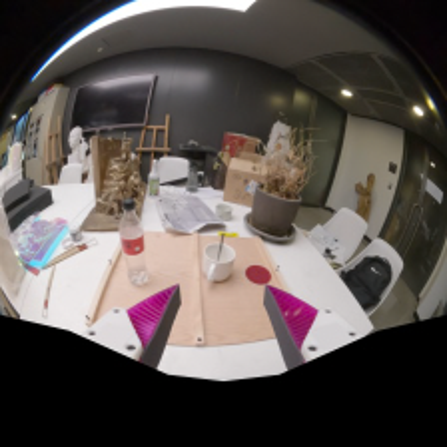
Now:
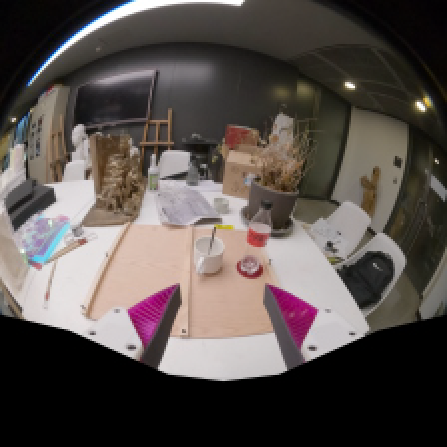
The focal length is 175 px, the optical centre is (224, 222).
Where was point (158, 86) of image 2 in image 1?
[157, 92]
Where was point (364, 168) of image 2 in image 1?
[358, 175]
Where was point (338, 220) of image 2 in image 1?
[334, 227]
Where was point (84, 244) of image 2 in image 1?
[84, 250]
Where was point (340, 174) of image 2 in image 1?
[334, 182]
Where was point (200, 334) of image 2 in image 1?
[216, 341]
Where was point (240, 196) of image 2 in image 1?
[241, 204]
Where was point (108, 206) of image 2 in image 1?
[109, 211]
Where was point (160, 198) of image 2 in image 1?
[162, 204]
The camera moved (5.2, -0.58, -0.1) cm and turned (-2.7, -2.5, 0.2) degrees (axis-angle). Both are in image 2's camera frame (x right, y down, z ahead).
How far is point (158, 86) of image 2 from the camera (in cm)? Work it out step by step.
In image 1: (157, 92)
Lens distortion: too large to triangulate
Estimated depth ≈ 180.3 cm
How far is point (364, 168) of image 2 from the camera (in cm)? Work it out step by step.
In image 1: (358, 175)
Lens distortion: too large to triangulate
Estimated depth ≈ 268.1 cm
